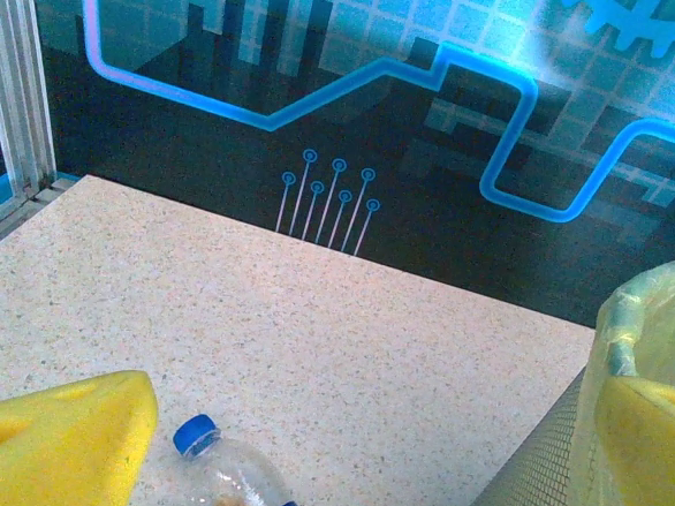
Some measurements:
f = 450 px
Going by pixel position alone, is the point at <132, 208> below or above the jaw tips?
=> Above
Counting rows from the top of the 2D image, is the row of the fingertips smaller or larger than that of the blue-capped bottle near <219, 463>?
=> Smaller
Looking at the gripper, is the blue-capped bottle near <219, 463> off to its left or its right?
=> Left
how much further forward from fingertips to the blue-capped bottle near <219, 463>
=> Approximately 0.142 m
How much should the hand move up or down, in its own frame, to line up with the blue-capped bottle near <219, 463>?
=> Down: 0.225 m
